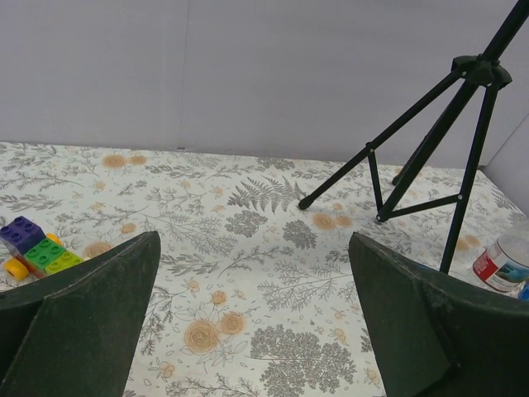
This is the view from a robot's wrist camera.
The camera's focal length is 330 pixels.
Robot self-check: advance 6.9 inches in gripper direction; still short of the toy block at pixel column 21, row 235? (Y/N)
N
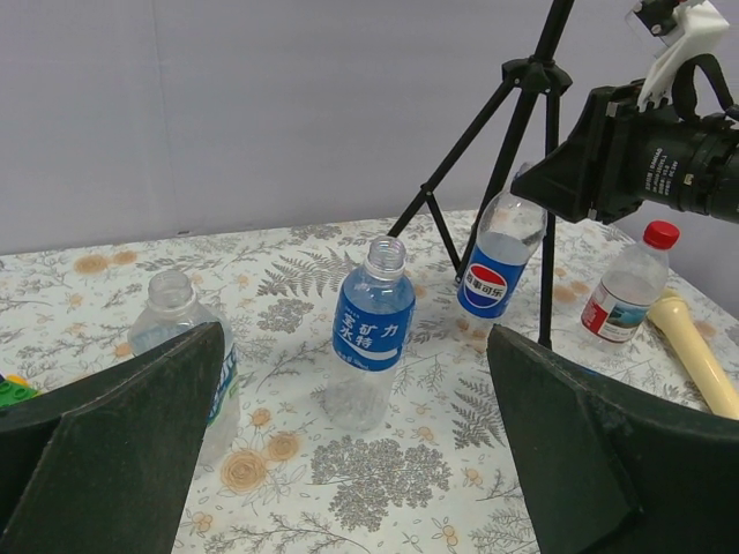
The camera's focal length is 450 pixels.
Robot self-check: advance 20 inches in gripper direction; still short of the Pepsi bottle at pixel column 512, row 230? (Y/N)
N
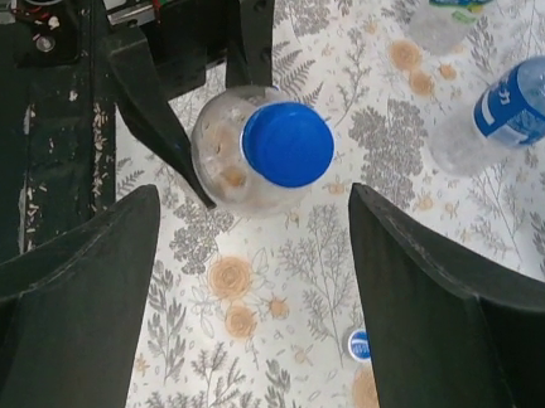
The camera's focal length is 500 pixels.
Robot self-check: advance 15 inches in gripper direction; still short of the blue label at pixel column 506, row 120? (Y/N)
N
